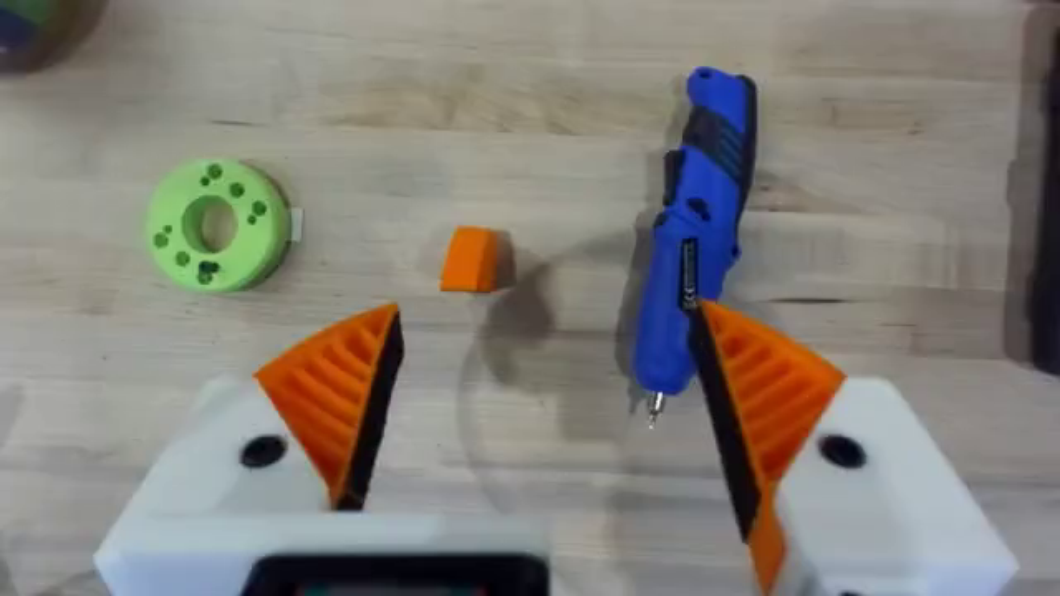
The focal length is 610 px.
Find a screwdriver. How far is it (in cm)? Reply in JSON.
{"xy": [696, 232], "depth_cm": 36.5}
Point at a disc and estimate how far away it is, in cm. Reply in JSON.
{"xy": [217, 224], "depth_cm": 41.4}
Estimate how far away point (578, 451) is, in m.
0.408
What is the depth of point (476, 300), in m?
0.411
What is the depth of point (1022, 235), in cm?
40.0
